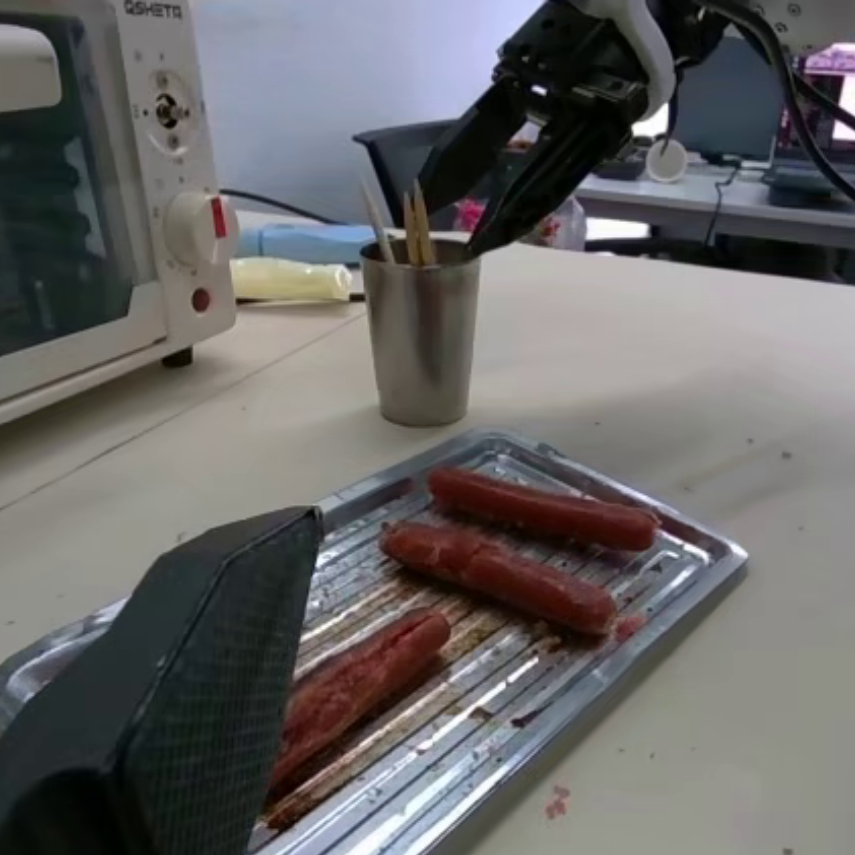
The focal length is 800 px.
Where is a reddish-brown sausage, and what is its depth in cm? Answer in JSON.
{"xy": [338, 695], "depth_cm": 23.1}
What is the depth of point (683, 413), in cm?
47.5
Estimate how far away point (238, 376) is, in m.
0.502
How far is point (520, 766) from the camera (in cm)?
22.5
